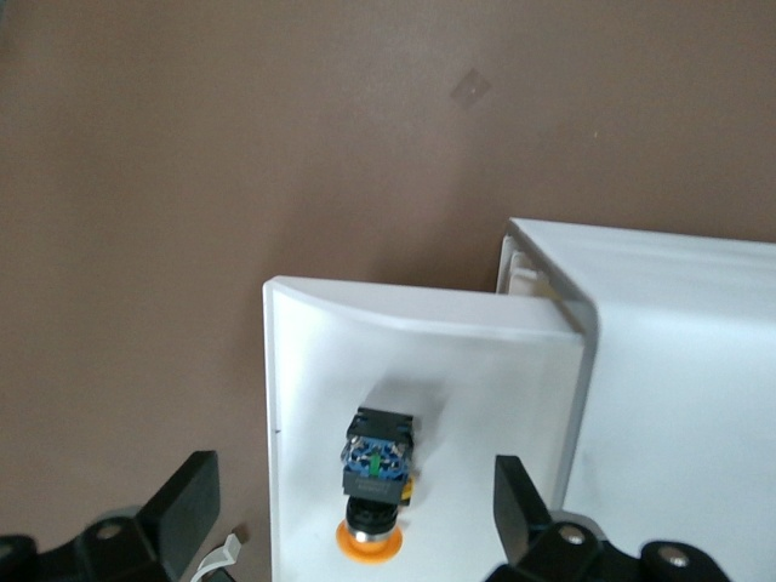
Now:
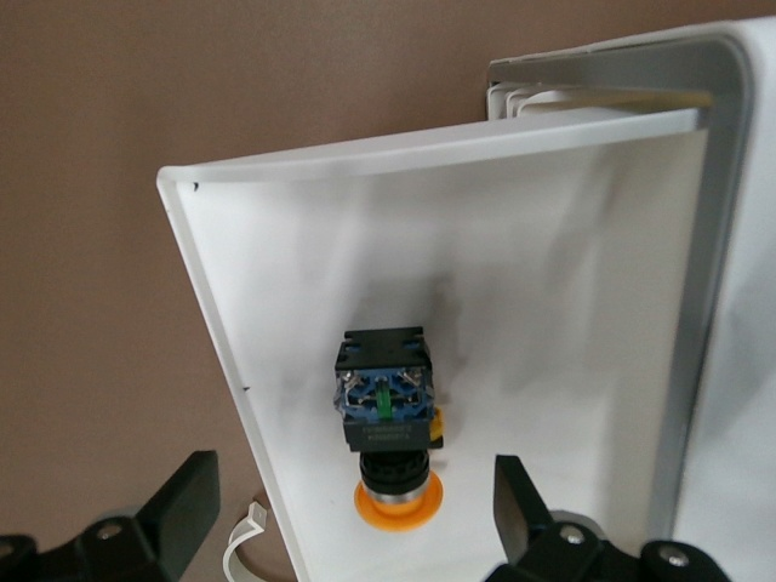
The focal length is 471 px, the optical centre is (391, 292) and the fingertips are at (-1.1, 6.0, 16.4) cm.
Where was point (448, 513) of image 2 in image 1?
[401, 559]
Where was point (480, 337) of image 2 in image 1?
[451, 434]
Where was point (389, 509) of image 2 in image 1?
[360, 546]
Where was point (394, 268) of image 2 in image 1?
[402, 372]
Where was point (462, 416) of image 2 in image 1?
[427, 489]
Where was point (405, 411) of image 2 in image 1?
[388, 473]
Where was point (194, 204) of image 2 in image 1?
[283, 302]
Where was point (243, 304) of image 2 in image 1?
[294, 372]
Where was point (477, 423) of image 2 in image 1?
[437, 497]
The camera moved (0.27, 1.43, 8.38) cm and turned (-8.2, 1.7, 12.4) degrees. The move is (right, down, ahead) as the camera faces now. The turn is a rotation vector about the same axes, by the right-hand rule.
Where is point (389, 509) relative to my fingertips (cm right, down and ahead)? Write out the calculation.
Match in image 1: (360, 546)
Lens distortion: small
With the camera's turn undone = (360, 546) rotated by (8.2, -1.7, -12.4) degrees = (393, 467)
Parallax in y = 467 − 509 = -42 px
Pixels from centre = 467 − 292 = 175 px
Depth = (focal length × move down − pixels from centre × move ahead) ÷ parallax = (471 × 1.43 − 175 × 8.38) ÷ (-42) = (673.53 − 1466.5) ÷ (-42) = -792.97 ÷ (-42) = 18.9 cm
Right of the camera = (x − centre x) × depth ÷ focal length = (389 − 391) × 18.9 ÷ 471 = -0.1 cm
Down from the camera = (y − centre y) × depth ÷ focal length = (509 − 292) × 18.9 ÷ 471 = 8.7 cm
Offset = (right, down, depth) − fingertips = (-0.1, 8.7, 18.9) − (-1.1, 6.0, 16.4) = (1.0, 2.7, 2.5) cm
Is that point where the fingertips would close? no
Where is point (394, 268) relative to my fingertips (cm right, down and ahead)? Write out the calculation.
Match in image 1: (402, 372)
Lens distortion: small
With the camera's turn undone = (402, 372) rotated by (8.2, -1.7, -12.4) degrees = (398, 302)
Parallax in y = 302 − 268 = 34 px
Pixels from centre = 302 − 292 = 10 px
Depth = (focal length × move down − pixels from centre × move ahead) ÷ parallax = (471 × 1.43 − 10 × 8.38) ÷ 34 = (673.53 − 83.8) ÷ 34 = 589.73 ÷ 34 = 17.3 cm
Right of the camera = (x − centre x) × depth ÷ focal length = (394 − 391) × 17.3 ÷ 471 = 0.1 cm
Down from the camera = (y − centre y) × depth ÷ focal length = (268 − 292) × 17.3 ÷ 471 = -0.9 cm
Offset = (right, down, depth) − fingertips = (0.1, -0.9, 17.3) − (-1.1, 6.0, 16.4) = (1.2, -6.9, 0.9) cm
Is that point where the fingertips would close? no
